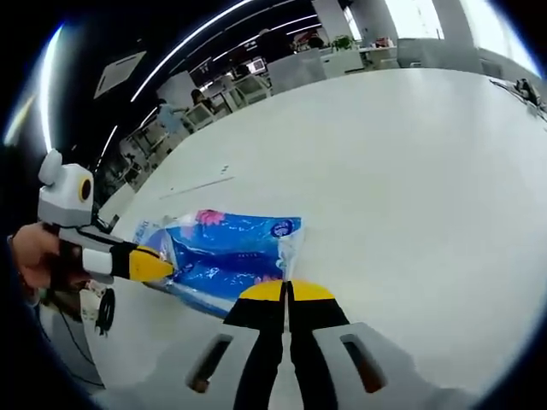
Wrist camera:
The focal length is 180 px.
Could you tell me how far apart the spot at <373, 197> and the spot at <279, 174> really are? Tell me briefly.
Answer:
Close to 5.4 in.
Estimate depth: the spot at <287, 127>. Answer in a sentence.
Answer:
Its depth is about 14.7 in.
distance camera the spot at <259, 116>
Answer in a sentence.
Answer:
It's roughly 21.2 in from the lens.
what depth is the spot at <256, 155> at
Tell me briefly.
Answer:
Approximately 13.2 in.
